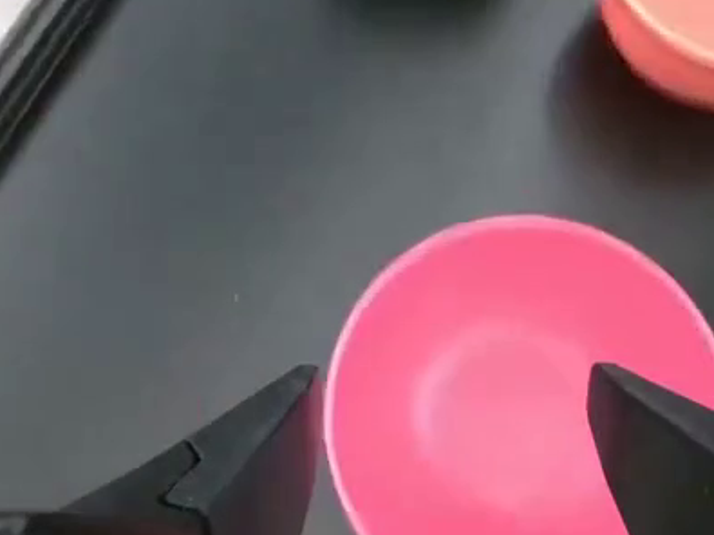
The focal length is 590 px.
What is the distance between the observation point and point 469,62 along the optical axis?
339 millimetres

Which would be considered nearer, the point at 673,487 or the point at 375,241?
the point at 673,487

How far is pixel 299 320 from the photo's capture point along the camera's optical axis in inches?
12.14

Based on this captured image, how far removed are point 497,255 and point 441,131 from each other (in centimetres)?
11.3

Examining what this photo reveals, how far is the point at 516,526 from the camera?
230 mm

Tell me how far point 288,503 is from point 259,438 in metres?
0.016

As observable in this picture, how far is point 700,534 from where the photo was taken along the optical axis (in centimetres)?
6.8

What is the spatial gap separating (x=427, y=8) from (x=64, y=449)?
1.039 ft

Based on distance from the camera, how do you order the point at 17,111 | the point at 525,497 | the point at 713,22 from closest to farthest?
the point at 525,497
the point at 713,22
the point at 17,111

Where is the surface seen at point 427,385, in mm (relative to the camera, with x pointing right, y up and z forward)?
(33, -55, 266)

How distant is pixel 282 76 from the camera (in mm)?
352

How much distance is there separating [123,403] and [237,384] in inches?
2.36

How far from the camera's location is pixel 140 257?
0.330 meters

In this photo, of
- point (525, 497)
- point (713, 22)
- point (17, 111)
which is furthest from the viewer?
point (17, 111)

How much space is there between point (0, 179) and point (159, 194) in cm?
9.7

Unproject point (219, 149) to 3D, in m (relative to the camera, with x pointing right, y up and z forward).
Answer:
(-0.077, 0.067, 0.343)

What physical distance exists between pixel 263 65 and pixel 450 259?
0.188 m

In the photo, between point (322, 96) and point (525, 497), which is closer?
point (525, 497)

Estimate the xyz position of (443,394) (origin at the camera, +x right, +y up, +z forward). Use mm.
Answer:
(41, -60, 268)

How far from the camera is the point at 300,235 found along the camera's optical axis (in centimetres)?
32.2

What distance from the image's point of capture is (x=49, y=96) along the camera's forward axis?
0.368m

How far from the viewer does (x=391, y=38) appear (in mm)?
351

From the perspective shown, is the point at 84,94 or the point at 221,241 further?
the point at 84,94
